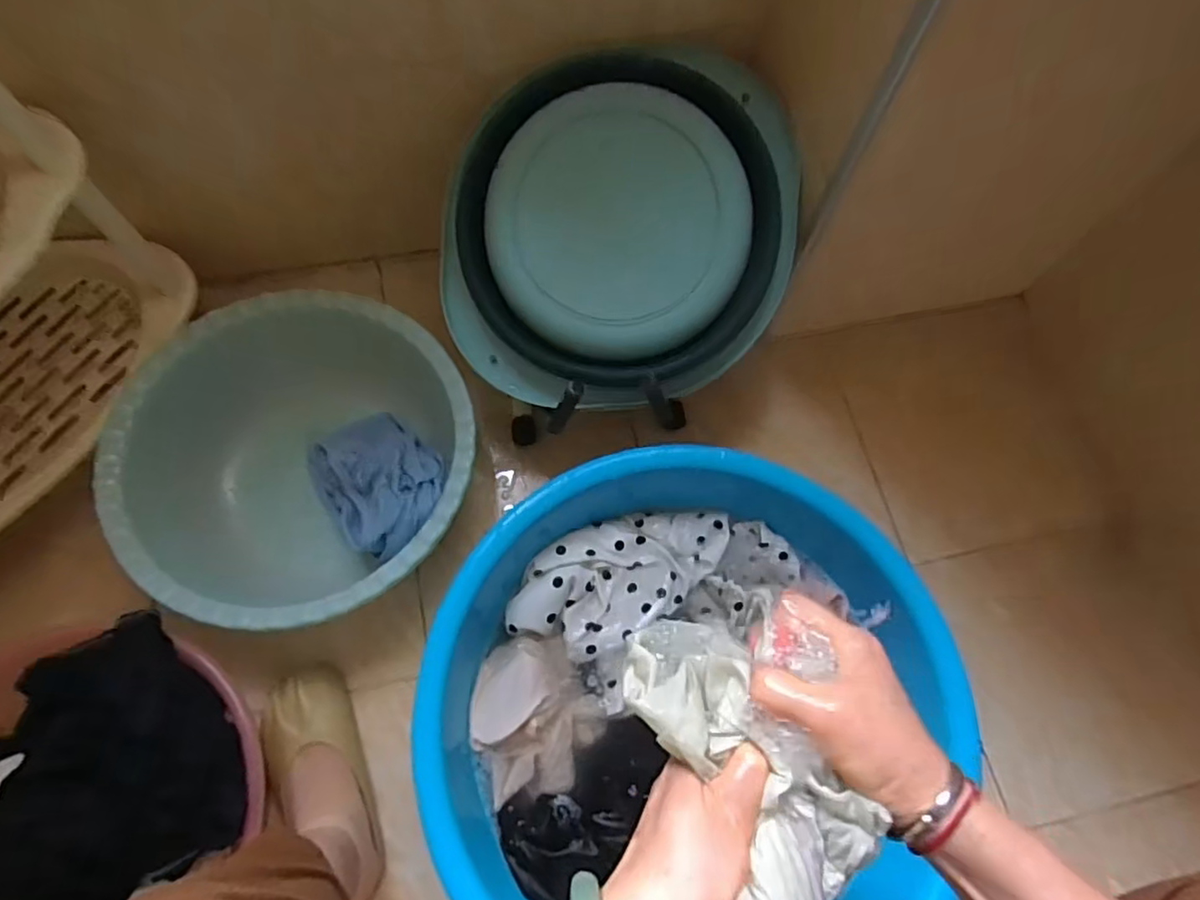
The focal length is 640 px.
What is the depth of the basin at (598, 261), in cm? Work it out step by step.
Endpoints: (668, 47), (668, 429)
Actual size ≈ 40.6 cm
Size in pixels = 429 - 47 = 382 px
Depth = focal length * actual size / size in pixels = 640 * 40.6 / 382 = 68.0 cm
